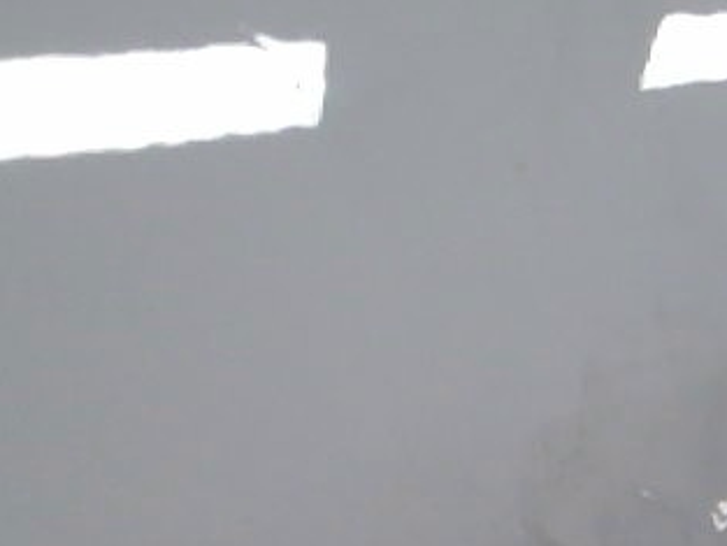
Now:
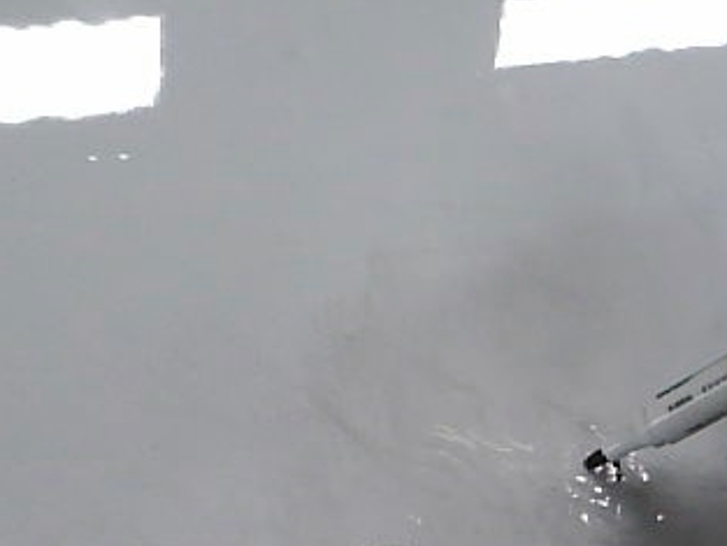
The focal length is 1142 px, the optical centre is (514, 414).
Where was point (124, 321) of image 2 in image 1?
[355, 455]
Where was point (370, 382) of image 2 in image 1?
[582, 510]
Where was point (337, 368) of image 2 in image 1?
[552, 497]
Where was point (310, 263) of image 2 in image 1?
[528, 390]
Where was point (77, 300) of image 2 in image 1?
[314, 435]
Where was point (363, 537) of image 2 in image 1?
out of view
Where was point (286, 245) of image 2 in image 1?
[507, 372]
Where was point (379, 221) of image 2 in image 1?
[595, 344]
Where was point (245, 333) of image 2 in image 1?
[466, 463]
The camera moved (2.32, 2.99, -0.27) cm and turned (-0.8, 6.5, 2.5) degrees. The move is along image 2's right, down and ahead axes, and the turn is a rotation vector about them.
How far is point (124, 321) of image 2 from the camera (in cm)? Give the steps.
Match in image 1: (355, 455)
Lens distortion: small
Corrected for the turn = (355, 455) rotated by (0.8, -6.5, -2.5) degrees = (222, 450)
Shift in y = 450 − 321 = 129 px
Pixels from centre = 450 − 414 = 36 px
Depth = (focal length × move down − pixels from centre × move ahead) / shift = (1142 × 2.99 − 36 × (-0.27)) / 129 = (3414.58 − (-9.72)) / 129 = 3424.3 / 129 = 26.5 cm
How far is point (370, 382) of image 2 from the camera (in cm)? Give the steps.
Match in image 1: (582, 510)
Lens distortion: small
Corrected for the turn = (582, 510) rotated by (0.8, -6.5, -2.5) degrees = (456, 494)
Shift in y = 494 − 382 = 112 px
Pixels from centre = 494 − 414 = 80 px
Depth = (focal length × move down − pixels from centre × move ahead) / shift = (1142 × 2.99 − 80 × (-0.27)) / 112 = (3414.58 − (-21.6)) / 112 = 3436.18 / 112 = 30.7 cm
